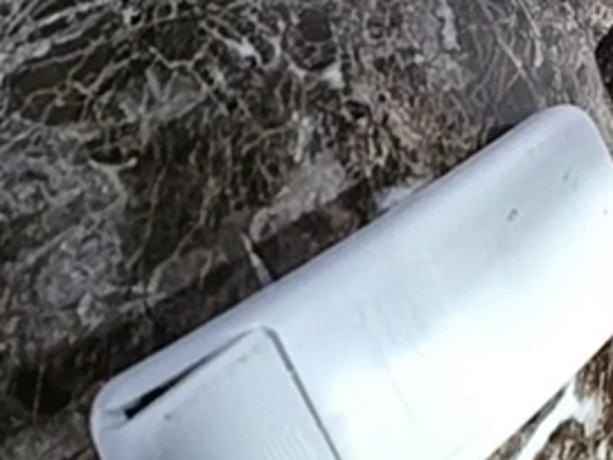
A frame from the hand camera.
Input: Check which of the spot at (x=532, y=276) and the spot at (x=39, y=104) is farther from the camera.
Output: the spot at (x=532, y=276)
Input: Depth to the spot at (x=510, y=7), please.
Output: 0.193 m
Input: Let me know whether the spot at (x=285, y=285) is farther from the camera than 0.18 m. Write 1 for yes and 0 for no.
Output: 0
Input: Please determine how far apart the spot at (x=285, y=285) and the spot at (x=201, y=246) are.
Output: 0.018 m
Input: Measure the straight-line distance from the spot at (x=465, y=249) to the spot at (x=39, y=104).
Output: 0.086 m
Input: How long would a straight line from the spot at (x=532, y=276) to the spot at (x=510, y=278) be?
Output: 0.007 m
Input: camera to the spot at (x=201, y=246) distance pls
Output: 0.145 m
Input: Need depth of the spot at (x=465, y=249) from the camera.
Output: 0.152 m
